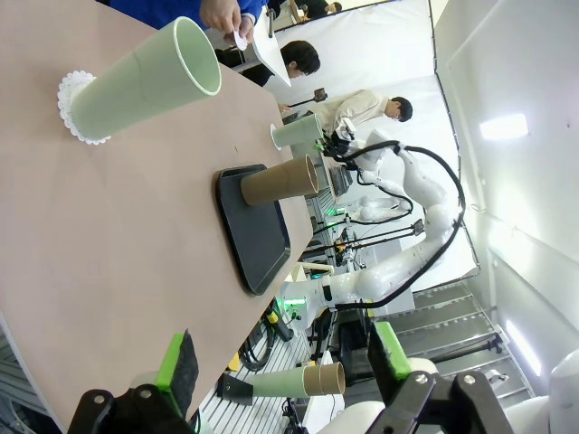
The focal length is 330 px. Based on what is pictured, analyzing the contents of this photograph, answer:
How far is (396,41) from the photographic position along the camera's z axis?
8.740ft

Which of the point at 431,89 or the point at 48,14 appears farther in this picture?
the point at 431,89

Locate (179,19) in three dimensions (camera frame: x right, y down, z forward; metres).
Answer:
(-0.098, -0.184, 0.251)

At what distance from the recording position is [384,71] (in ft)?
9.43

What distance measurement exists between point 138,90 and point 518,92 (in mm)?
2956

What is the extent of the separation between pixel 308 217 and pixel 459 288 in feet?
14.70

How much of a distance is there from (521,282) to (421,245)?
2.86 metres

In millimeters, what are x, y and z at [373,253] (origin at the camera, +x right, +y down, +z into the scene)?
(749, 291, 2774)

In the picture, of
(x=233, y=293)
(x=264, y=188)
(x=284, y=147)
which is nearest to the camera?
(x=233, y=293)

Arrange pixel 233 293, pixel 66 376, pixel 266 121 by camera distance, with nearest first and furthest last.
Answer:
pixel 66 376 < pixel 233 293 < pixel 266 121

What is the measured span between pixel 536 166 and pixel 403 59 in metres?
1.59

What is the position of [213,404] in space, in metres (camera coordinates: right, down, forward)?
(-0.162, 0.405, 0.630)

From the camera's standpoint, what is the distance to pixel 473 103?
3028 millimetres

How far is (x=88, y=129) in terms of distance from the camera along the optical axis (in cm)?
30.7

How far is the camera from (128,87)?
0.27 meters

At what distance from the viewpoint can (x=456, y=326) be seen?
3.98 m

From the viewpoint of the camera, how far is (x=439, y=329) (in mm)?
4081

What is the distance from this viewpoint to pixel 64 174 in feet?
0.92

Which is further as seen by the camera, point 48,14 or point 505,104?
point 505,104

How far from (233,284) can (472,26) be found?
3280 millimetres

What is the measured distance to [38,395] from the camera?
7.49 inches

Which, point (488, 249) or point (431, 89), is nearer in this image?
point (431, 89)

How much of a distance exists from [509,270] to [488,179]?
1.10 m
